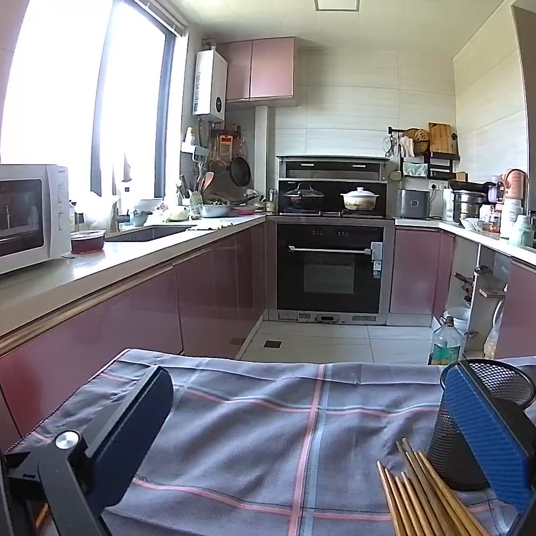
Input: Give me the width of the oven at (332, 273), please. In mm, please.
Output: 859 millimeters.
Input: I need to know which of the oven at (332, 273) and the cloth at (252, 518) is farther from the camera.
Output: The oven.
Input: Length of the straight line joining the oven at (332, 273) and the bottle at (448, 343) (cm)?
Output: 100.1 centimeters.
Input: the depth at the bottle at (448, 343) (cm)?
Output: 171.3 centimeters.
